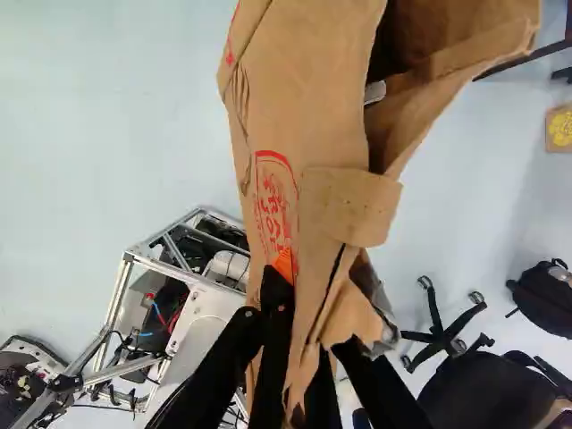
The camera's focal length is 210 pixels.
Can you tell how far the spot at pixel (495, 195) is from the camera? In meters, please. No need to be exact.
Around 1.13 m.

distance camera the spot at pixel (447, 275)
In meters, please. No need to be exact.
Around 1.27 m.

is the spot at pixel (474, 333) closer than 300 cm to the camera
Yes.

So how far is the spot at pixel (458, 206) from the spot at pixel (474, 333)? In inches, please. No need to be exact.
Around 38 in.

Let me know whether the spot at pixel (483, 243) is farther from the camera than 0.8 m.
Yes.

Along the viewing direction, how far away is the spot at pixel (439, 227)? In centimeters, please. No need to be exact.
Around 117 cm.

